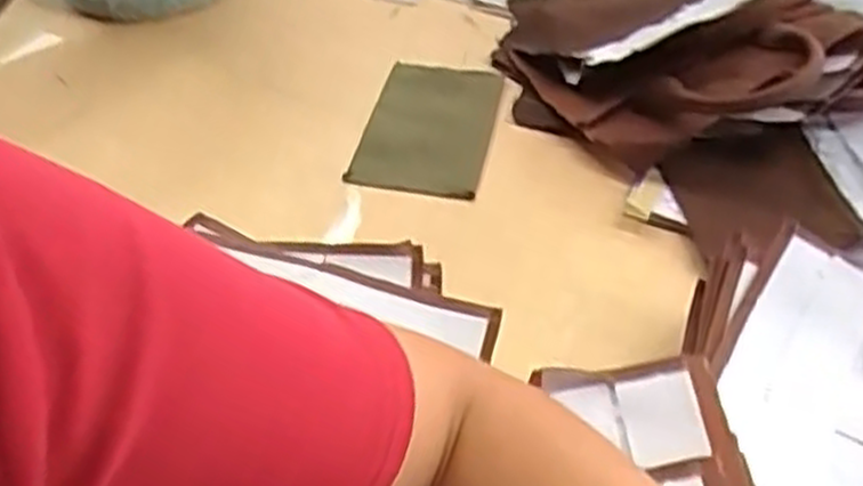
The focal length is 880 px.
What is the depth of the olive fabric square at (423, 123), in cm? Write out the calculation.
Edge pixels: (437, 67), (410, 193)
True size ≈ 11.4 cm
Size in pixels = √((437 − 410)² + (193 − 67)²) = 129 px
Distance from the camera = focal length × true size ÷ size in pixels = 880 × 11.4 ÷ 129 = 77.8 cm
